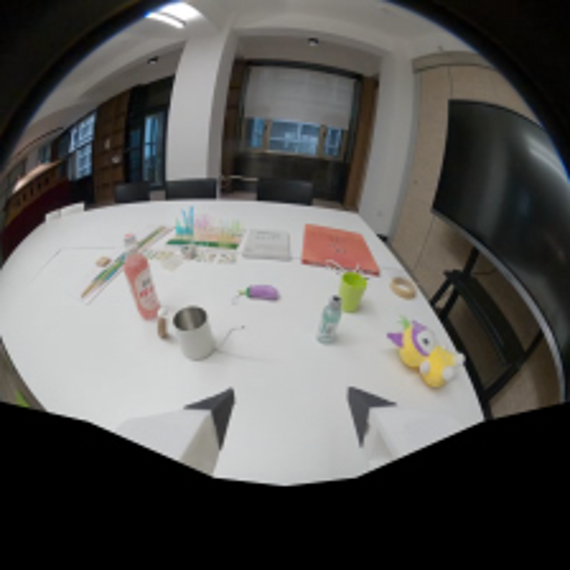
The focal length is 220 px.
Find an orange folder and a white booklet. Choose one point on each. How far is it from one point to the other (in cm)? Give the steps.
Orange folder: pixel (339, 248), depth: about 89.7 cm
White booklet: pixel (268, 243), depth: about 85.9 cm
Gap in the image plane: about 29.2 cm
Depth gap = 89.7 - 85.9 = 3.8 cm
Total distance = sqrt(gap in the image plane^2 + depth gap^2) = sqrt(29.2^2 + 3.8^2) = 29.4 cm
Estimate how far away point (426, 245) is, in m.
2.070
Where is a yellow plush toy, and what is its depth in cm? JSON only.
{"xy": [423, 352], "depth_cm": 40.4}
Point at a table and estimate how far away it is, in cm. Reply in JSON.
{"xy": [293, 370], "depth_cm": 43.3}
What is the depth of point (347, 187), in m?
4.231
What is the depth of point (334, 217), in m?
1.290
